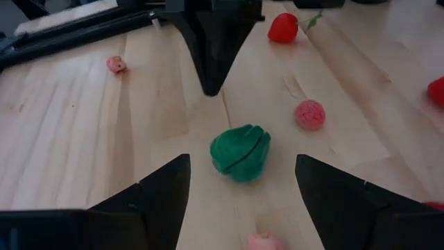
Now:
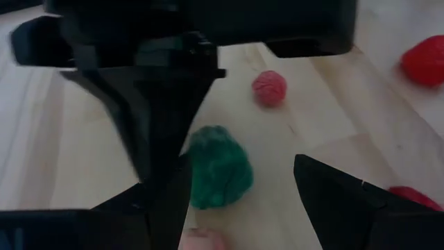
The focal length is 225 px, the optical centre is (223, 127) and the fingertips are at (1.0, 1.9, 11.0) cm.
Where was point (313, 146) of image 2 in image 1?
[351, 165]
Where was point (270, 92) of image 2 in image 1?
[311, 119]
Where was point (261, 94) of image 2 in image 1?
[303, 121]
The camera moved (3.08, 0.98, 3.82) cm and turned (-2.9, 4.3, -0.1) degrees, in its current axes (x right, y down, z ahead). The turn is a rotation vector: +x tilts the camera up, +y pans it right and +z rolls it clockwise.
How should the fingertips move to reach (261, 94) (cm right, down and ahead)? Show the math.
Match in image 1: (303, 121)
Lens distortion: small
Without the rotation = (303, 121) rotated by (2.9, -4.3, 0.1) degrees = (285, 110)
Shift in x = 285 - 261 = 24 px
Pixels from centre = 285 - 223 = 62 px
Depth = (focal length × move right - pixels from centre × move ahead) / shift = (225 × 3.08 - 62 × 3.82) / 24 = (693 - 236.84) / 24 = 456.16 / 24 = 19.0 cm
Right of the camera = (x - centre x) × depth / focal length = (261 - 223) × 19.0 / 225 = 3.2 cm
Down from the camera = (y - centre y) × depth / focal length = (94 - 127) × 19.0 / 225 = -2.8 cm
Offset = (right, down, depth) - fingertips = (3.2, -2.8, 19.0) - (1.0, 1.9, 11.0) = (2.2, -4.7, 8.0) cm
Between the fingers? no
